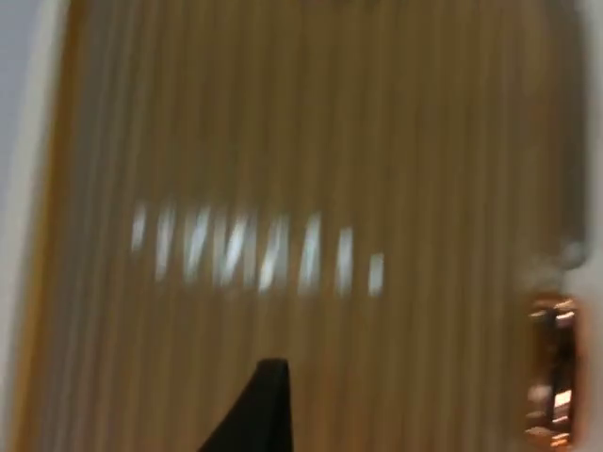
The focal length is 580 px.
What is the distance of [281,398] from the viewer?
100 mm

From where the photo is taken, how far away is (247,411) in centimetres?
9.4

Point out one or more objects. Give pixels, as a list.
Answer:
- ribbed amber lid (282, 188)

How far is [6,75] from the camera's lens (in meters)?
0.22

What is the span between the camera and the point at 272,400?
0.319ft
